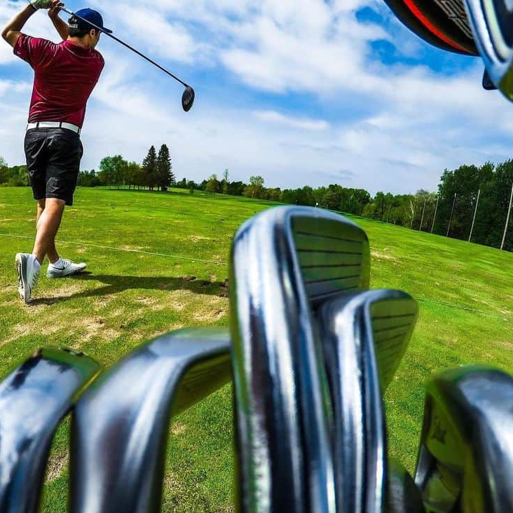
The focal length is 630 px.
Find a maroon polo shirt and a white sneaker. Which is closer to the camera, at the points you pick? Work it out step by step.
Maroon polo shirt: pixel (59, 78), depth ≈ 376.5 cm
White sneaker: pixel (26, 274), depth ≈ 341.7 cm
Comparison: 341.7 < 376.5
Closer to the camera: white sneaker
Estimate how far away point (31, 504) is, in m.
1.168
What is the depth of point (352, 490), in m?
1.163
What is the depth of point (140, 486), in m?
1.142
